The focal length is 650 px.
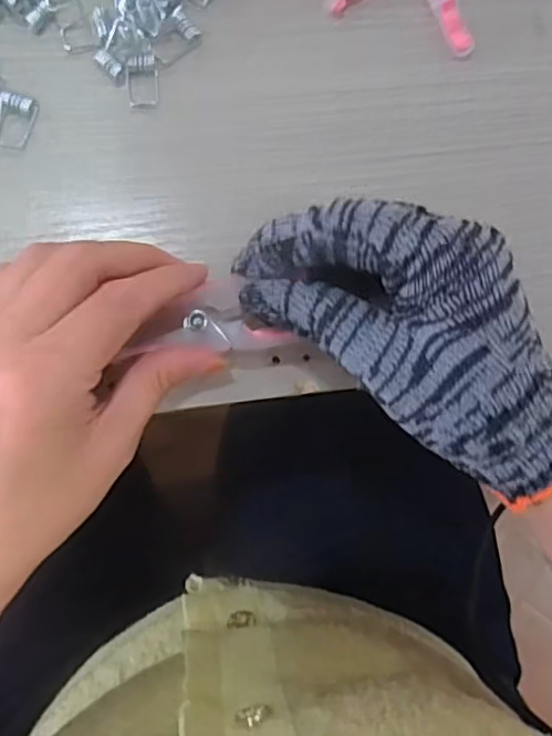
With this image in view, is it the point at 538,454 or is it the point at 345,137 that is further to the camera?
the point at 345,137

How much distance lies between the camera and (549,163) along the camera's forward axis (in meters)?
0.301

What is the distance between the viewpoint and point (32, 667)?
43.0 centimetres

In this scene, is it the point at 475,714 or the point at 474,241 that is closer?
the point at 474,241

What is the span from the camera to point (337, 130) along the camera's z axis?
0.954 feet

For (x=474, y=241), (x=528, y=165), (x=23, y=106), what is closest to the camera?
(x=474, y=241)

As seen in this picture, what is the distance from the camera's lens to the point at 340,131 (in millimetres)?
291

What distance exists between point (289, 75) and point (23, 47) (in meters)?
0.116

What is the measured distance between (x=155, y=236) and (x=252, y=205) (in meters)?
0.045

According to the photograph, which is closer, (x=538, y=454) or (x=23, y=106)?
(x=538, y=454)

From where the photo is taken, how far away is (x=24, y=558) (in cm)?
23.7

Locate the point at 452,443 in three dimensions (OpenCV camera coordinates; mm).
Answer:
(62, 26, 230)

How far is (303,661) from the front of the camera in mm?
309

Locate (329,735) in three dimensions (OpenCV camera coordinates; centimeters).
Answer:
(1.9, 13.2, 24.3)

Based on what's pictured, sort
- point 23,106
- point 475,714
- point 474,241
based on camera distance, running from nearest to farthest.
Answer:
point 474,241
point 475,714
point 23,106

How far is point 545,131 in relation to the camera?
30.2 cm

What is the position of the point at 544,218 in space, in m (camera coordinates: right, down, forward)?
(0.127, -0.071, 0.303)

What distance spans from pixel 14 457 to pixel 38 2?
0.197 m

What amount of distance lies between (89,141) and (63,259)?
7.8 cm

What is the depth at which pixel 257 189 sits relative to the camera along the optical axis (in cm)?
28.8

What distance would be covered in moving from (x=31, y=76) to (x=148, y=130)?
0.054 metres

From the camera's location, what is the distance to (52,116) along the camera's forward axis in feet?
0.907
